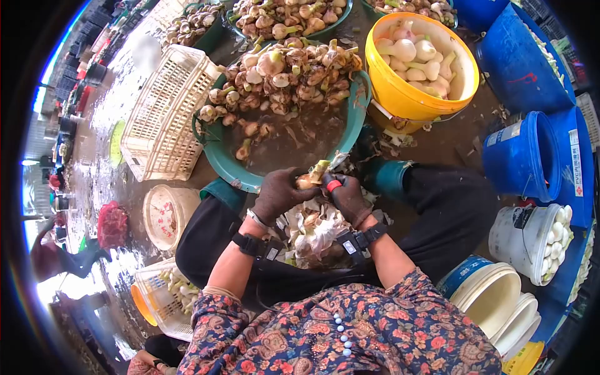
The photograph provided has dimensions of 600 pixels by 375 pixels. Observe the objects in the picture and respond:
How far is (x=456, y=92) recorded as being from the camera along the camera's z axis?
1.318ft

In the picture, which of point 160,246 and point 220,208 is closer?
point 220,208

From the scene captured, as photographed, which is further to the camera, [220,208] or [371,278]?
[220,208]

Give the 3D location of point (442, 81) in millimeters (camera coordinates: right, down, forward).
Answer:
(356, -305, 390)

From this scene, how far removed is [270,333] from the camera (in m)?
0.177

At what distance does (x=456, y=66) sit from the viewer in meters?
0.371

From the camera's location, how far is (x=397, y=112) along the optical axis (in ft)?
1.551

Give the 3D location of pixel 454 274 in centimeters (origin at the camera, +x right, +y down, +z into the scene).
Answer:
(44.0, 26.9, 45.2)

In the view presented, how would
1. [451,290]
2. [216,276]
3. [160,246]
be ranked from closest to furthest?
[216,276]
[451,290]
[160,246]

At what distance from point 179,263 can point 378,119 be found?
30.69 inches

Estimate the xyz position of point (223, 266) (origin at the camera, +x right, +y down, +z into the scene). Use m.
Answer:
(-0.163, 0.136, 0.294)

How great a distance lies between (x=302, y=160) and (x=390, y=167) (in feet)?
0.898

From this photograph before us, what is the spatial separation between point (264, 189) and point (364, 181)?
13.98 inches

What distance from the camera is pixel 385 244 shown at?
13.41 inches

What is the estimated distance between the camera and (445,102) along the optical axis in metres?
0.324

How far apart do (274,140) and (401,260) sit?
1.694 ft

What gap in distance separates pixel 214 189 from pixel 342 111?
0.468 m

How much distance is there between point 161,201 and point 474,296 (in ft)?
3.828

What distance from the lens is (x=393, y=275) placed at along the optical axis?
0.322m

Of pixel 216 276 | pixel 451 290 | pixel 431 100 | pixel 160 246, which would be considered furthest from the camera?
pixel 160 246

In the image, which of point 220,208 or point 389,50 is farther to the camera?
point 220,208

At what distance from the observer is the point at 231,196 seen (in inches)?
20.92

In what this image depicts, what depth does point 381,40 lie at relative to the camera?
374mm
